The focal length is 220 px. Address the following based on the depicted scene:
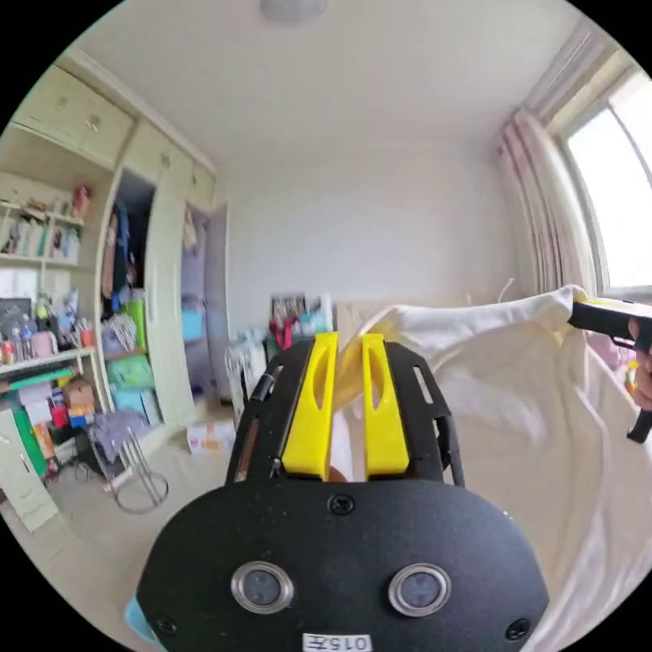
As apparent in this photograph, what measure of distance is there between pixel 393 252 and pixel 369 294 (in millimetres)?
485

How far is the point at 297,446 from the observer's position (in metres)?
0.066

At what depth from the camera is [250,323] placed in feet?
7.580

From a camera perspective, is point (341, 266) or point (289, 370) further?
point (341, 266)

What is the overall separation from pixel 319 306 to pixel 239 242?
1.175 meters

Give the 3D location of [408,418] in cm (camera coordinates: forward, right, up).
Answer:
(7.1, 2.9, -3.3)

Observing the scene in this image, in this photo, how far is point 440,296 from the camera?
203.2cm

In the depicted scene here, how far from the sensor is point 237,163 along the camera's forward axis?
2.251 m

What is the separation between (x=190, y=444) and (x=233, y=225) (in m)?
2.219

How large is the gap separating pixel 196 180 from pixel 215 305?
144.9 cm

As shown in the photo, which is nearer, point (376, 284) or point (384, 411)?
point (384, 411)

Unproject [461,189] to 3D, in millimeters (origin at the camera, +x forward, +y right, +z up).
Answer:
(1879, 1444, 1514)

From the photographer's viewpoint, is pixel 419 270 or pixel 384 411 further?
pixel 419 270

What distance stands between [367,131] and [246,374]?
9.015ft

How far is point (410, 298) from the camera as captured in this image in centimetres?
206.9

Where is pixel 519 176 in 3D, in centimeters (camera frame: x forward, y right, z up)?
(137.7, 189.6, 154.5)

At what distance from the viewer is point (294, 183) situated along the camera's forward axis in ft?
7.104

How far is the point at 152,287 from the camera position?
1.567 meters

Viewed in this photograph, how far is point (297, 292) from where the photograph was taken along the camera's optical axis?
223.9 cm

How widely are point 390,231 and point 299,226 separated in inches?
37.03

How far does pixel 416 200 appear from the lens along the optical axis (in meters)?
1.979
